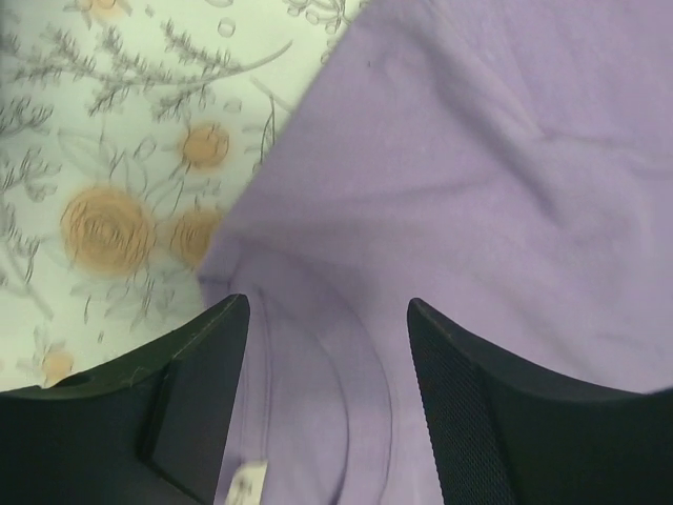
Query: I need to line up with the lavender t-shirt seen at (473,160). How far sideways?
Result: 6.4 centimeters to the right
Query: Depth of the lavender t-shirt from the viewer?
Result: about 17.7 centimeters
